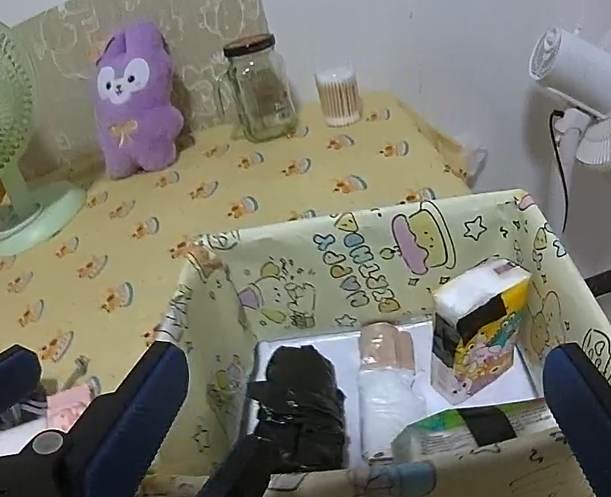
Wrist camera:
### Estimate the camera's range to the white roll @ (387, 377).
25.2 centimeters

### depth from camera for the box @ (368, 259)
25.9 centimeters

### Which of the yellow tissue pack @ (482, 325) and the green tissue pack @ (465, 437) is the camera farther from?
the yellow tissue pack

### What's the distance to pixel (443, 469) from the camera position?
12.6 centimeters

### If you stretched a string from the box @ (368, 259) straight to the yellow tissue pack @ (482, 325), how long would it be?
7.9 centimeters

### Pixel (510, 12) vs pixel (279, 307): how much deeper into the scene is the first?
36.1 centimeters

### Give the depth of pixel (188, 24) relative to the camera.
62.5 centimeters

